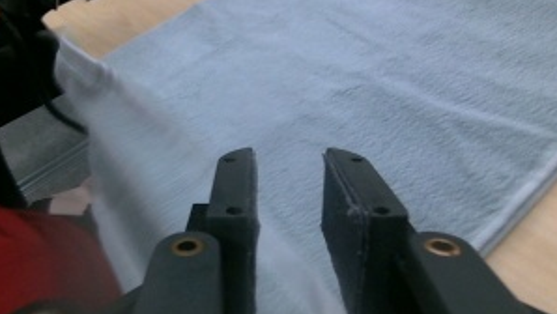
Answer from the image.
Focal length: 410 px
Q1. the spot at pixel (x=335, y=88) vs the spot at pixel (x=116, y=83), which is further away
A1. spot at pixel (x=116, y=83)

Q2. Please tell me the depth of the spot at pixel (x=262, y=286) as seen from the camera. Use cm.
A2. 20.3

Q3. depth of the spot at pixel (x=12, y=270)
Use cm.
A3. 24.7

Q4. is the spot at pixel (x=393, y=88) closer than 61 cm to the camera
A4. Yes

